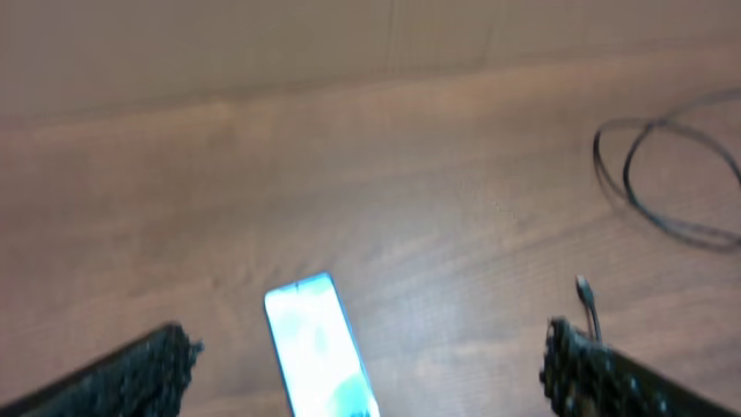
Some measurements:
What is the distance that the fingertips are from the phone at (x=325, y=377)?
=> About 0.297 meters from the phone at (x=325, y=377).
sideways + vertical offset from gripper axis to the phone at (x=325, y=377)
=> It's 0.043 meters left and 0.231 meters down.
